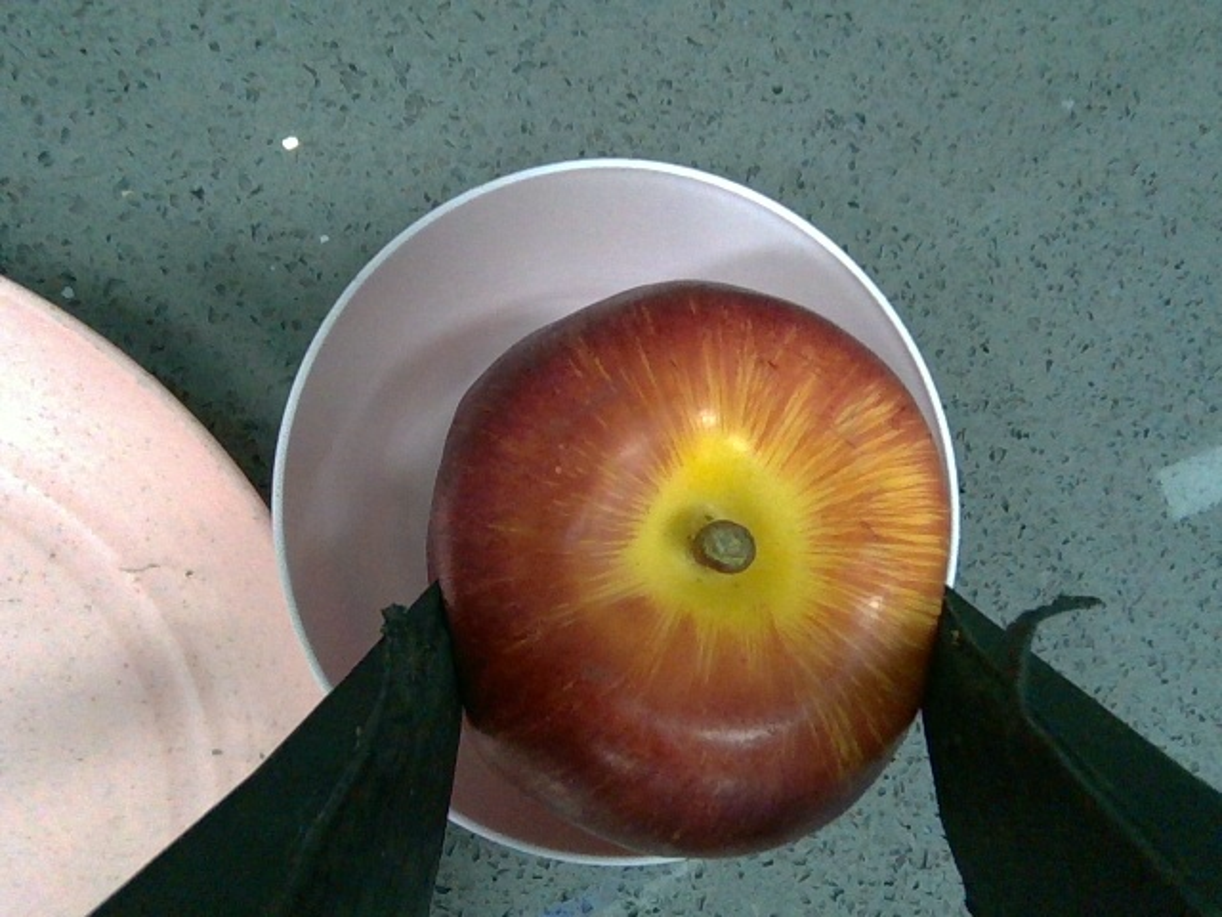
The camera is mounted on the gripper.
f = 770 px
Give your best guess for how wide the apple is. I need it in cm.
Answer: 6.3 centimetres
Which is closer to the camera if you compare the bowl located at x=579, y=218 and the apple?
Answer: The apple
